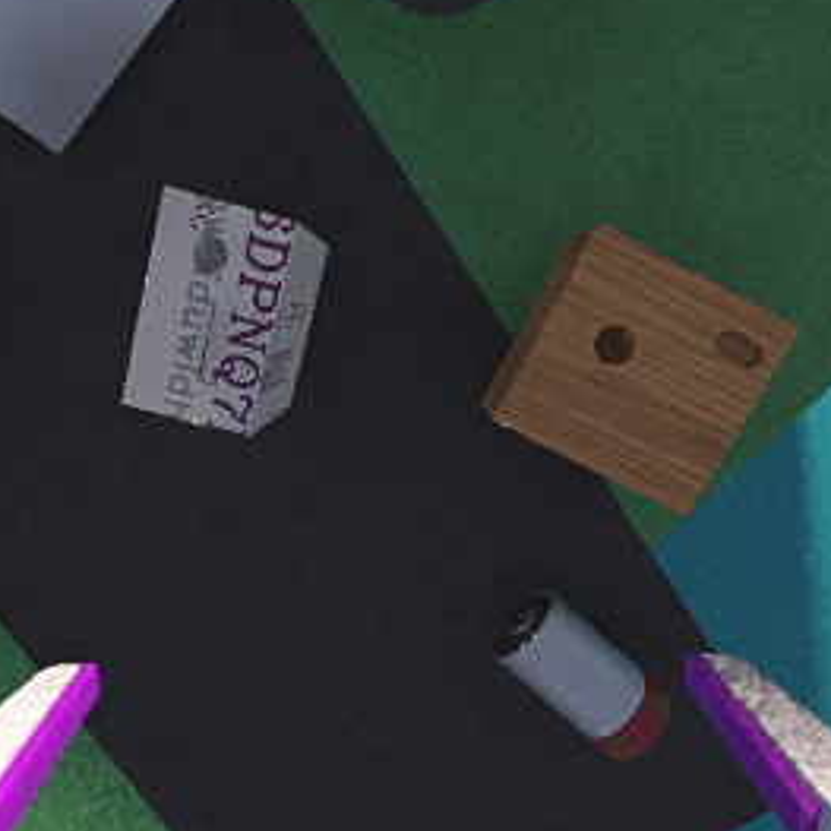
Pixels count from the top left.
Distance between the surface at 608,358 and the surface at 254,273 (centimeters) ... 11.8
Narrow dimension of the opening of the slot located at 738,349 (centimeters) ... 0.9
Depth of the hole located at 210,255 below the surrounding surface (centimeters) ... 0.9
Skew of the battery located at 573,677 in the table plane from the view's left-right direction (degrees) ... 42
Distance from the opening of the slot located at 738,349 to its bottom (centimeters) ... 0.6
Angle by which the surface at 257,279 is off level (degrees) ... 0
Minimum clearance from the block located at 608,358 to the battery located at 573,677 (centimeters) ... 5.0
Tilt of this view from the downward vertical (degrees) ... 8
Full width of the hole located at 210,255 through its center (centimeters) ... 1.0
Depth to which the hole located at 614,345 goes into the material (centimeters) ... 1.3
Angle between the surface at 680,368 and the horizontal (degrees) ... 0
